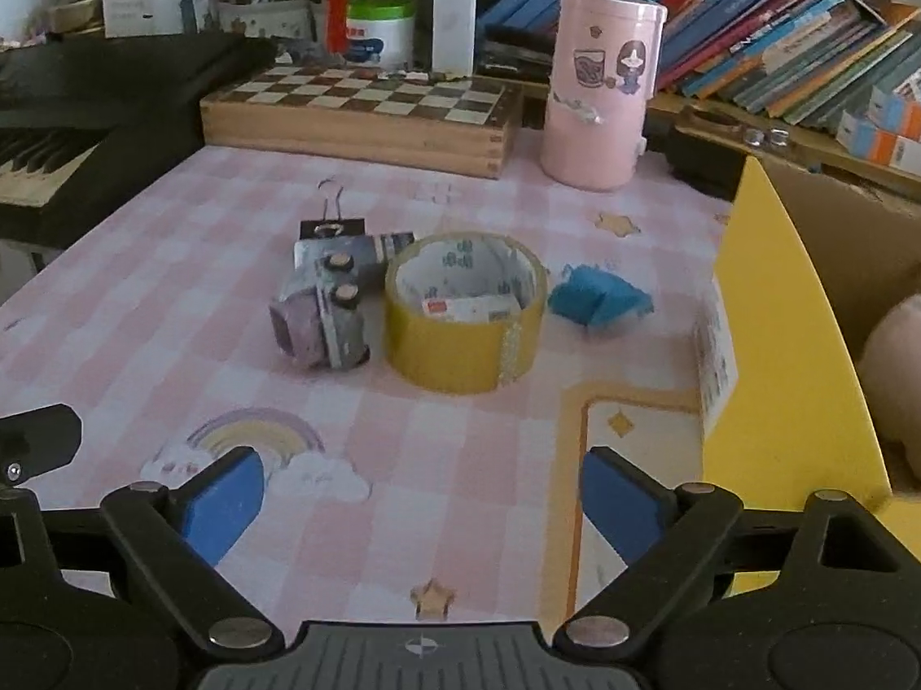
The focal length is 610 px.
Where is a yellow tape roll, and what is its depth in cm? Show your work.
Location: (432, 352)
Endpoints: (386, 313), (543, 313)
Size in pixels = 543 - 386 = 157 px
Actual size ≈ 7.7 cm
Distance = focal length * actual size / size in pixels = 610 * 7.7 / 157 = 29.9 cm
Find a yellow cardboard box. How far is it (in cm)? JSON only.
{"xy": [795, 319], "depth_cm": 18.8}
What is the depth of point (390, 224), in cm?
43.2
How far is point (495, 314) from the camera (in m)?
0.328
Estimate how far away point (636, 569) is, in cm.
6.7
